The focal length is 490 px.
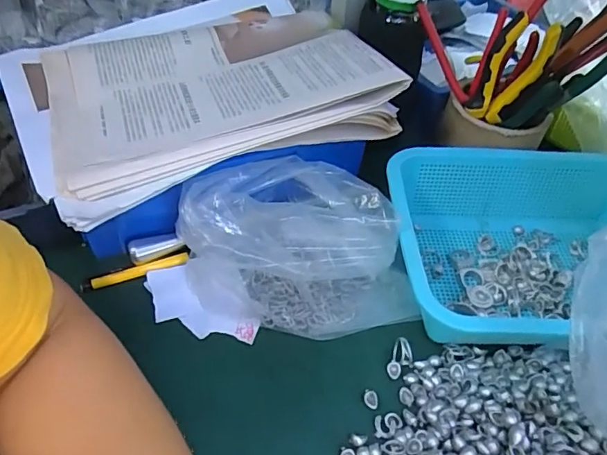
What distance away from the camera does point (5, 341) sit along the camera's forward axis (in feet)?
0.771

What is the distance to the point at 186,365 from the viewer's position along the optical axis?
38.1cm

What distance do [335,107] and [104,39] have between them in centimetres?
26.3

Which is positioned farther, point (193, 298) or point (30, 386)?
point (193, 298)

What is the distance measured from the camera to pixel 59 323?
0.272 meters

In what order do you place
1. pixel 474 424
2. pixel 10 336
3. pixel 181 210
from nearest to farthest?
pixel 10 336, pixel 474 424, pixel 181 210

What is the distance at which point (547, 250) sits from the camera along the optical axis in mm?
464

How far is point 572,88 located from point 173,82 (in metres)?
0.346

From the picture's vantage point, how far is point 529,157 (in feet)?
1.521

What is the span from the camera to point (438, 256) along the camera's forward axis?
45.3 cm

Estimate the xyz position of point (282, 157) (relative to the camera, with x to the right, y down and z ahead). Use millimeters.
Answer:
(-19, -61, 430)

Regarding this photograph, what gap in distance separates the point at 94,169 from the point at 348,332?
0.233 m

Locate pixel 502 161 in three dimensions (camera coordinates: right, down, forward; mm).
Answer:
(188, -63, 464)

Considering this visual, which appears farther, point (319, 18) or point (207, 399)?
point (319, 18)

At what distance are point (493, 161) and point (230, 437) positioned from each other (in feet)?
1.093

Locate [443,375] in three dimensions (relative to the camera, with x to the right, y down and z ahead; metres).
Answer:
(0.106, 0.112, 0.372)

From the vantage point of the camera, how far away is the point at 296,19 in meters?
0.518

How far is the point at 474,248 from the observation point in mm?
461

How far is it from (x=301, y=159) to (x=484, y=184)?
18.3cm

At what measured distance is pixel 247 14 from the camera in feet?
1.724

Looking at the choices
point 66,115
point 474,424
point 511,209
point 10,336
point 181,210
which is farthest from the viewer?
point 511,209

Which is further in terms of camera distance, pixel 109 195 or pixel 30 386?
pixel 109 195

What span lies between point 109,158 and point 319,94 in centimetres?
16.8
